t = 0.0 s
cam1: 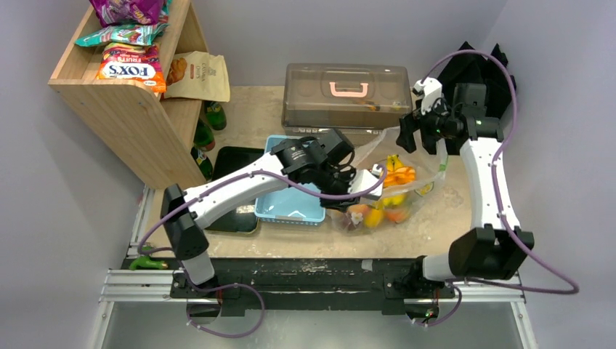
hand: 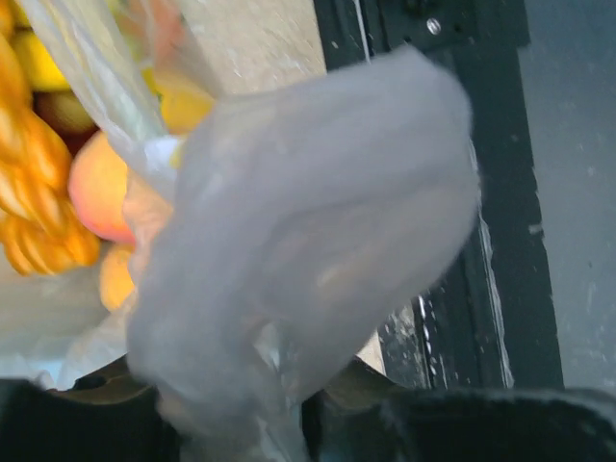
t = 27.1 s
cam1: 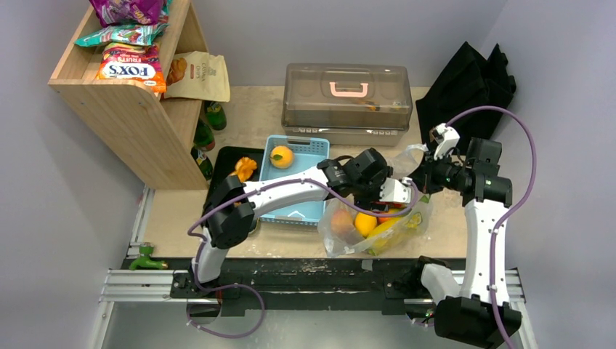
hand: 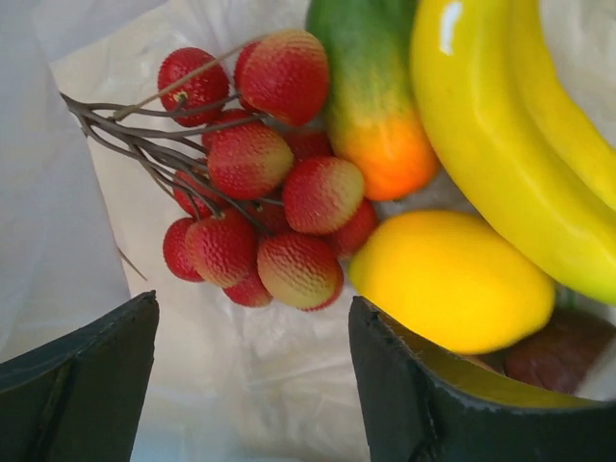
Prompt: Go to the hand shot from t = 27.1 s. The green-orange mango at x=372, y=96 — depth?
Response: ~7.3 in

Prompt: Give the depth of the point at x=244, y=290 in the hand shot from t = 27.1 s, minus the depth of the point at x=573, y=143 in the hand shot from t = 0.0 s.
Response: -5.4 in

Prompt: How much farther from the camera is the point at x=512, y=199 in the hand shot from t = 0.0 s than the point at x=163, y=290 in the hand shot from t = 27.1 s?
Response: 2.4 in

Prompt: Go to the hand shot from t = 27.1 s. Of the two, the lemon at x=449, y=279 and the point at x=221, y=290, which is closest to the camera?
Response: the lemon at x=449, y=279

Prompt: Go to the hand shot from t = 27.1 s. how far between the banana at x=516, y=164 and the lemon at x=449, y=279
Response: ~2.2 in

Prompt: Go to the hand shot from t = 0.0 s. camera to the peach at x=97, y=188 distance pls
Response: ~8.5 in

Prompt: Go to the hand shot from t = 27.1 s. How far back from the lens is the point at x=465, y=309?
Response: ~7.3 in

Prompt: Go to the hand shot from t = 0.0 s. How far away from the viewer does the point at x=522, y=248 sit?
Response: ~14.1 in

